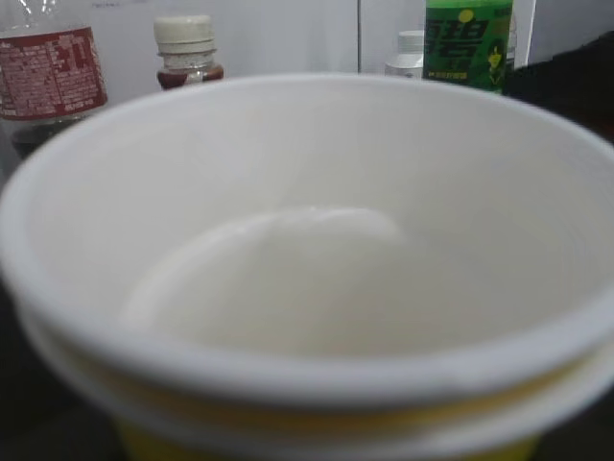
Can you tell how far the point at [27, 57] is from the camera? 26.6 cm
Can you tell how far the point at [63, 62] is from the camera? 27.5 cm
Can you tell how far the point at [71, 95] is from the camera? 28.2 cm
